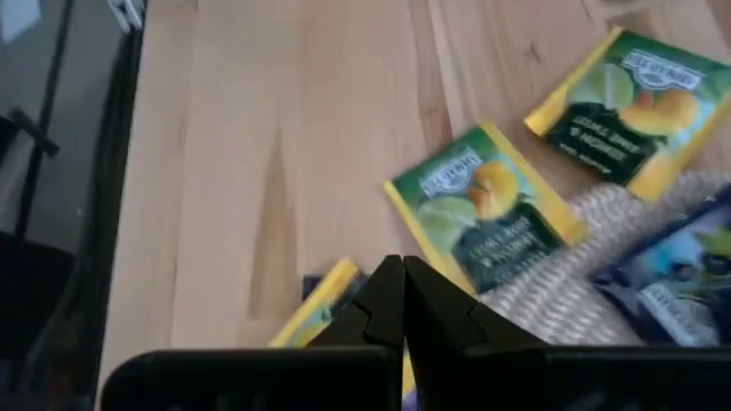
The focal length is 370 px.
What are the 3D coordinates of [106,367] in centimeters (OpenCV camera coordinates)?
(-15.8, 9.6, 21.8)

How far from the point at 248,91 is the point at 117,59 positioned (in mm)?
142

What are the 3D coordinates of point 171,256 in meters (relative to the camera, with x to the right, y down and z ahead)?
(-0.124, 0.031, 0.229)

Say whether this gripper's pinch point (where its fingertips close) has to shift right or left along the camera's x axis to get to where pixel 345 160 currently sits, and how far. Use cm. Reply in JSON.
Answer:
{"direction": "left", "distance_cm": 2.6}

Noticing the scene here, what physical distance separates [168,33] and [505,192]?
284mm

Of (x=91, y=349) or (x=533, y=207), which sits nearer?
(x=533, y=207)

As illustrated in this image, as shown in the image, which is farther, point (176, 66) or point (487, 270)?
point (176, 66)

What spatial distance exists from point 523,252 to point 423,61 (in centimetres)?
12.5

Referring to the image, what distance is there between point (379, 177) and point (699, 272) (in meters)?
0.143

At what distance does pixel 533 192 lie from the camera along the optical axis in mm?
174

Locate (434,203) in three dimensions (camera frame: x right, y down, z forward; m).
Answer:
(0.032, -0.001, 0.186)

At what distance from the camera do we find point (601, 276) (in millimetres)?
153

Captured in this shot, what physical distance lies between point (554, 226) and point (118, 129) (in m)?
0.302

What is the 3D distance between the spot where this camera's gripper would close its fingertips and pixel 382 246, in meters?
0.085

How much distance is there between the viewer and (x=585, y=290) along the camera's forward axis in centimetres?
15.6

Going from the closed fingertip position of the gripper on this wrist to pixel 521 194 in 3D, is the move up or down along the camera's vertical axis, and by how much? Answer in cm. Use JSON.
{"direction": "up", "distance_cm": 2.4}

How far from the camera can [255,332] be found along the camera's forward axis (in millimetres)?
199

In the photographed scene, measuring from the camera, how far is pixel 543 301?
0.525 ft

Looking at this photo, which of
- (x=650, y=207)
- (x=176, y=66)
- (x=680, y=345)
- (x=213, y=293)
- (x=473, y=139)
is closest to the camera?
(x=680, y=345)

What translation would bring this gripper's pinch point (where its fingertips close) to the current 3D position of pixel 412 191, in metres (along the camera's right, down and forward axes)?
(0.011, -0.026, 0.084)

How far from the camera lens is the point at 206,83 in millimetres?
264

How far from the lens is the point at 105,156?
27.1cm

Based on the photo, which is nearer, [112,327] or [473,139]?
[473,139]

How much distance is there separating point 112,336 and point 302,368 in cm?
25.1

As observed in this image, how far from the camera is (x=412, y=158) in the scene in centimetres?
20.3

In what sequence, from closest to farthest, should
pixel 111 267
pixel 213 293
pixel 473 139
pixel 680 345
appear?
pixel 680 345
pixel 473 139
pixel 213 293
pixel 111 267

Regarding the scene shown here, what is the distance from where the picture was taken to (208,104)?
25.7 centimetres
